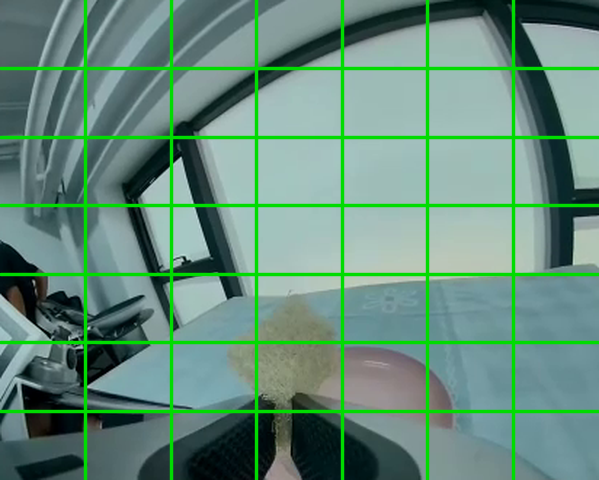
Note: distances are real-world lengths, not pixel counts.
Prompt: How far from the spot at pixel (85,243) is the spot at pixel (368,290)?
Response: 106.8 in

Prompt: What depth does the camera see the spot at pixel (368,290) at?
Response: 26.2 in

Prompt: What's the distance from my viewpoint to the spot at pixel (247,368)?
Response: 3.5 in

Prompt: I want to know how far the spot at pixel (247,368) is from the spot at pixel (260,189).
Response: 46.6 in

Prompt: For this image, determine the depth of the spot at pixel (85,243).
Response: 68.9 in

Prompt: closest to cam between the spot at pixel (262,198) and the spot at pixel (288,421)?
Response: the spot at pixel (288,421)

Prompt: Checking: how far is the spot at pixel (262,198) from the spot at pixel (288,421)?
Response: 47.0 in

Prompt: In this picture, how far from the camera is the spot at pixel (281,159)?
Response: 44.3 in

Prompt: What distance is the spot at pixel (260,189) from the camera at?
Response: 47.6 in

